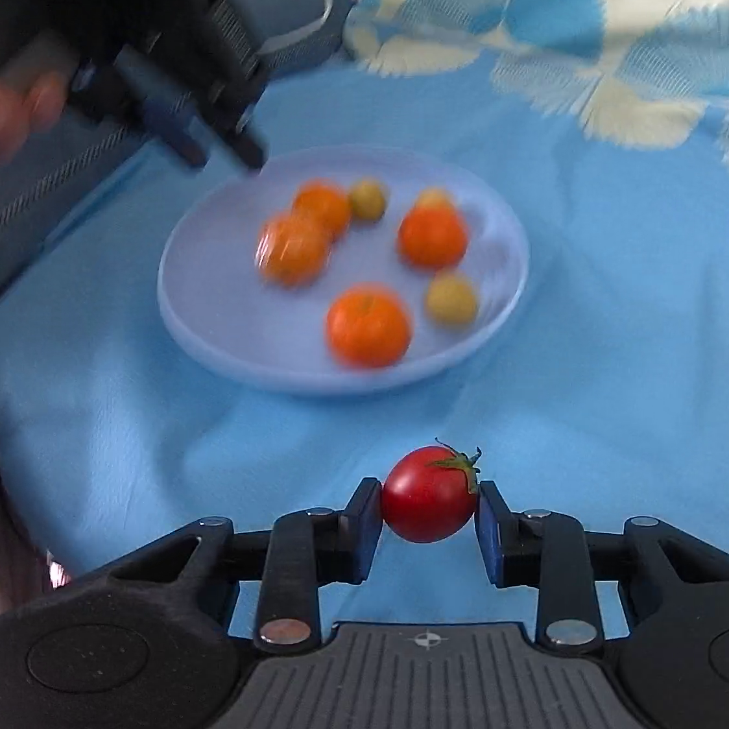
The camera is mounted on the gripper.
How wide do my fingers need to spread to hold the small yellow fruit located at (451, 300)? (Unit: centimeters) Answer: Approximately 2.5 cm
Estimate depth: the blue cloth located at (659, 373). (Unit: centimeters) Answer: Approximately 22.8 cm
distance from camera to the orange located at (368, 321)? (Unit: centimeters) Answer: Approximately 20.0 cm
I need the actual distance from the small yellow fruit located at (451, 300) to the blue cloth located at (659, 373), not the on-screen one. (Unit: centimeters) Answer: Approximately 11.2 cm
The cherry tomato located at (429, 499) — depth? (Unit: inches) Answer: Approximately 4.9 in
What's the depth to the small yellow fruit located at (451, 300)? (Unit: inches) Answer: Approximately 8.9 in
